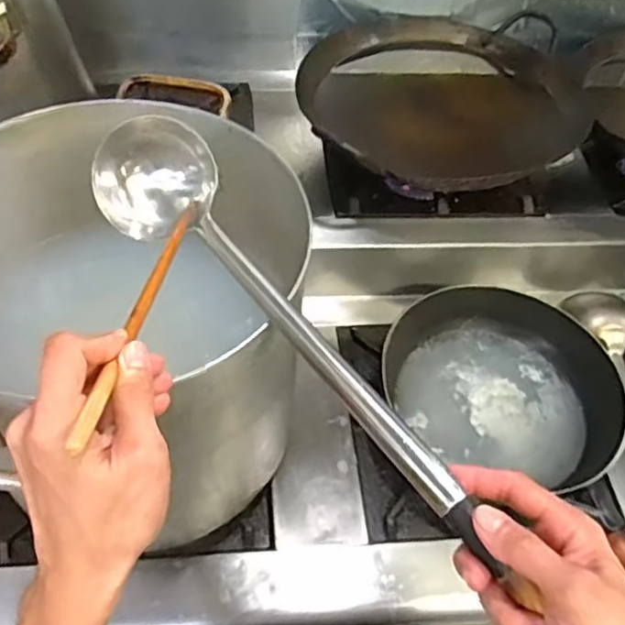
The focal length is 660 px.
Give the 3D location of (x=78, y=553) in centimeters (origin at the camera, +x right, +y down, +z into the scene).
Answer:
(-11.2, 11.6, 32.0)

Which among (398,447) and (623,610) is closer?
(623,610)

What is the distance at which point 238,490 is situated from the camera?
0.66 metres

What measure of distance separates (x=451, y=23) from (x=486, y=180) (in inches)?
14.98

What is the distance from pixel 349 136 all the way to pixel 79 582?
0.87 meters

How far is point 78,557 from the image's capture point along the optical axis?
0.32 meters

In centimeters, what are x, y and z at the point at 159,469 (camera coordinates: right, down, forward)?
(-7.6, 7.8, 33.2)

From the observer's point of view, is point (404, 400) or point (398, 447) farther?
point (404, 400)

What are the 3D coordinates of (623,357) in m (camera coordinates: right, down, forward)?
(0.413, 0.060, 0.889)

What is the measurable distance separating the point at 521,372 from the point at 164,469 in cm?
62.2

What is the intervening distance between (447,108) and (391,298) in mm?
309

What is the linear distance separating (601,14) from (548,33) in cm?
10.3

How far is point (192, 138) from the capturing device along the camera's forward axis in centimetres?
54.9

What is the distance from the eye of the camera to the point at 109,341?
35.3 centimetres

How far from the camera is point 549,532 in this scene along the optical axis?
0.37m

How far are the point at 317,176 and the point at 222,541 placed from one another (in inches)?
20.12

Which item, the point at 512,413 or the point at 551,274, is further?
the point at 551,274

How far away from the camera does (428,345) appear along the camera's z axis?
86.9 cm

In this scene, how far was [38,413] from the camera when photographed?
314 mm

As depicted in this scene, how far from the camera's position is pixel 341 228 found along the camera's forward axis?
3.010 feet

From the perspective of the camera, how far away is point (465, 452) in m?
0.78

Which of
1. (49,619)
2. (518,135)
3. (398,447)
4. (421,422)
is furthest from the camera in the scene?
(518,135)

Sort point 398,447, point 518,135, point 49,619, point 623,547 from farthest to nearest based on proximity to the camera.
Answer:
1. point 518,135
2. point 623,547
3. point 398,447
4. point 49,619
